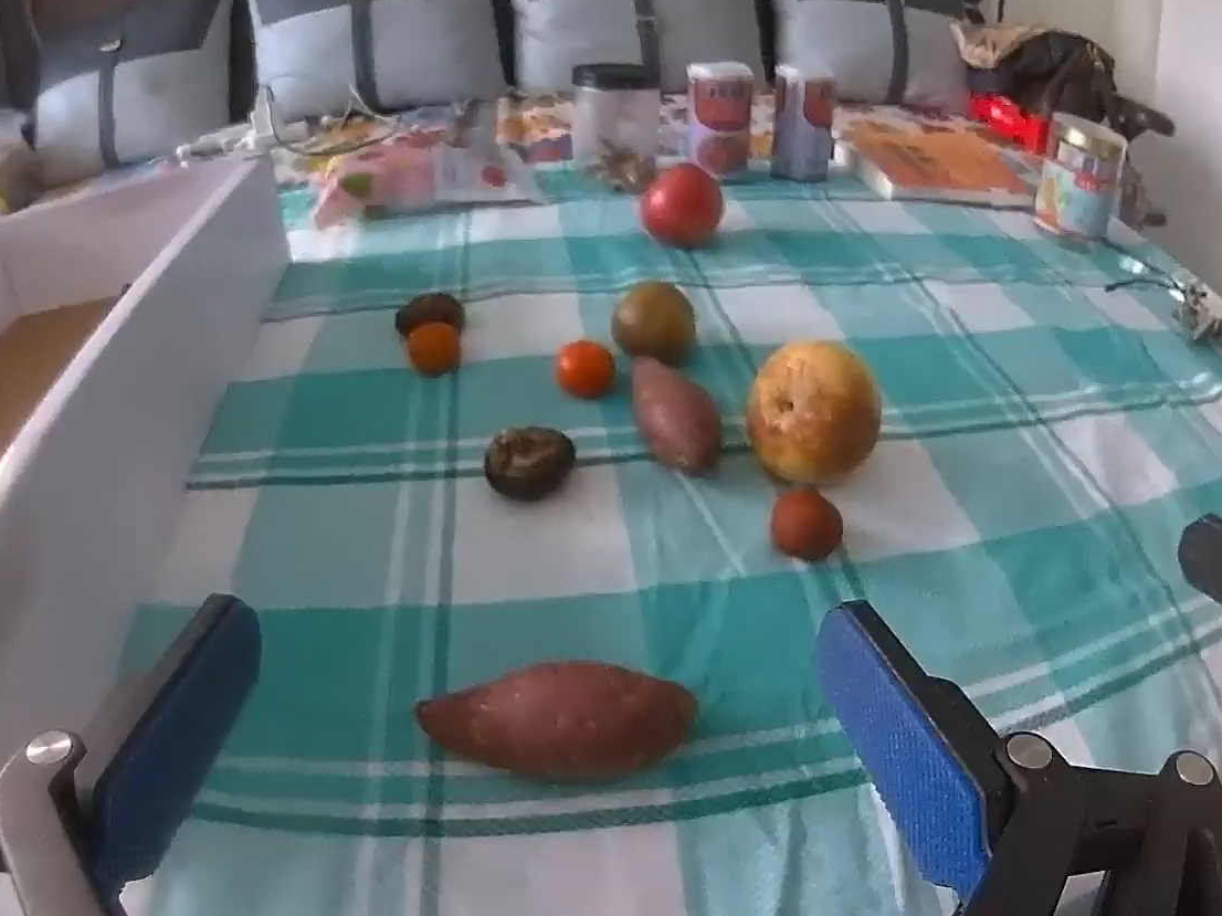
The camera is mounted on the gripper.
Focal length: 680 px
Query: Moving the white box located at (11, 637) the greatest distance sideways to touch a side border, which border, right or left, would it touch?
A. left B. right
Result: B. right
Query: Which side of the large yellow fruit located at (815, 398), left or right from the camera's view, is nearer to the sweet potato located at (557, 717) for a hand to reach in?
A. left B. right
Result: A. left
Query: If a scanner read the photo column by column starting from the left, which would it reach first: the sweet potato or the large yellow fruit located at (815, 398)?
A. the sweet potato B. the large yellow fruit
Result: A. the sweet potato
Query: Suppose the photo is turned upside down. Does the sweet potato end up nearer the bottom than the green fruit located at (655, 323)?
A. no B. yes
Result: A. no
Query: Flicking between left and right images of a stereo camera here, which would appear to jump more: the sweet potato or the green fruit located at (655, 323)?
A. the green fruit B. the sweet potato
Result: B. the sweet potato
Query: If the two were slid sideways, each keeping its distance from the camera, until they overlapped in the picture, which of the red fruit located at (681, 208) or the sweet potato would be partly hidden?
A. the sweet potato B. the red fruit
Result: B. the red fruit
